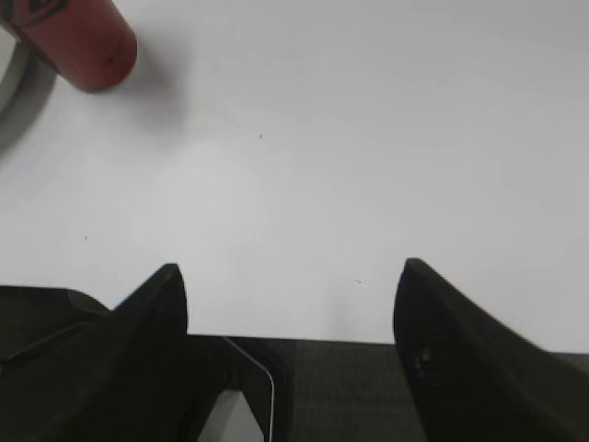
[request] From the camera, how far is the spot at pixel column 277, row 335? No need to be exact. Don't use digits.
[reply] Twenty-eight centimetres
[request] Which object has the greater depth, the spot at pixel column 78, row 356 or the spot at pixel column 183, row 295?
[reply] The spot at pixel column 183, row 295
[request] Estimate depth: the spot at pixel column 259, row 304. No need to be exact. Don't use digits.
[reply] Twenty-eight centimetres
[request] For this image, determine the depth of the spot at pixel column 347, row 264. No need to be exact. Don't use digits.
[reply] Twenty-nine centimetres
